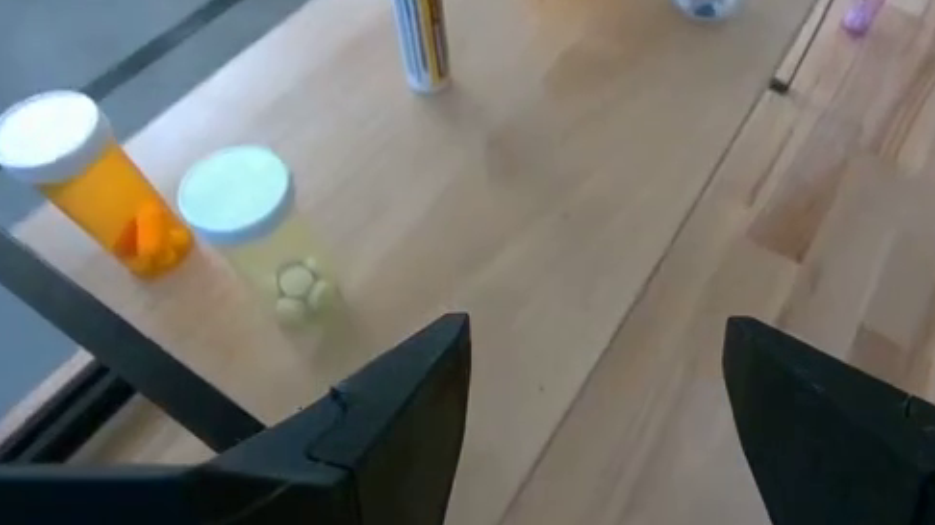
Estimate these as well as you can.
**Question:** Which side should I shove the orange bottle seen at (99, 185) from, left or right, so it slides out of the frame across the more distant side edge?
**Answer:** left

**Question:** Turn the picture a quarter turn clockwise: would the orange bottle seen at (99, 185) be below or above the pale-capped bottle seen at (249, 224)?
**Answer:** above

